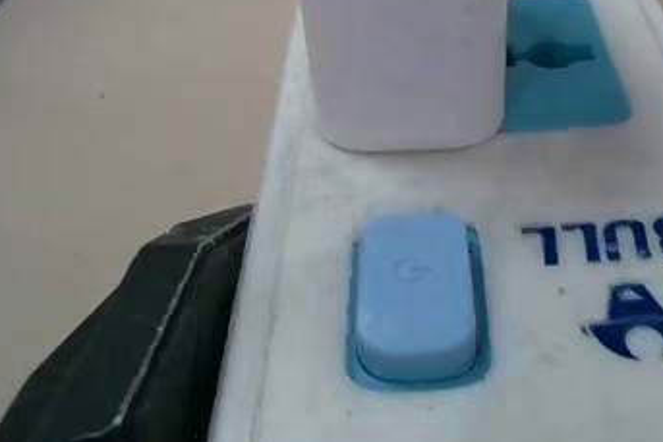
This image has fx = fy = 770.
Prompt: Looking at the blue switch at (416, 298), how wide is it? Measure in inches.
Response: I'd say 0.4 inches.

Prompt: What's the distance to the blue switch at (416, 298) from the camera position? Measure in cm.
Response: Looks like 6.8 centimetres.

